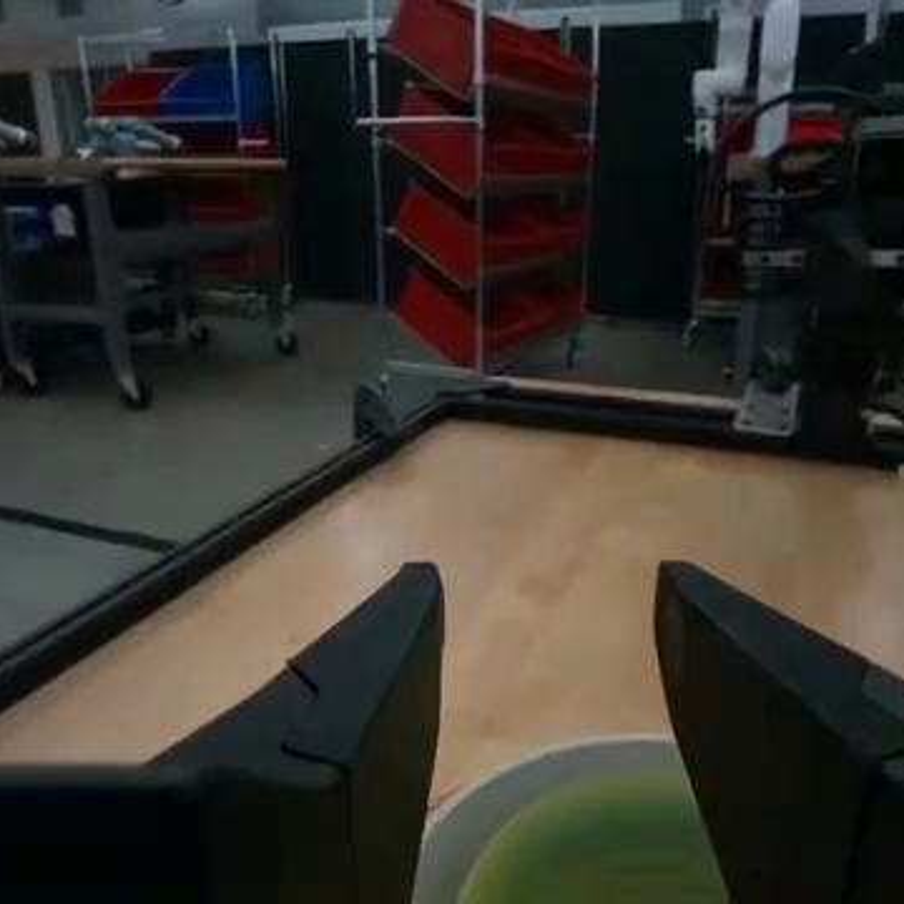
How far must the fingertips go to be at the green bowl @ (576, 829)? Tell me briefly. About 15.6 centimeters.
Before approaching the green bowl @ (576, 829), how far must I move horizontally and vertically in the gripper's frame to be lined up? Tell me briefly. You'd move 1.6 centimeters right and 12.7 centimeters down.
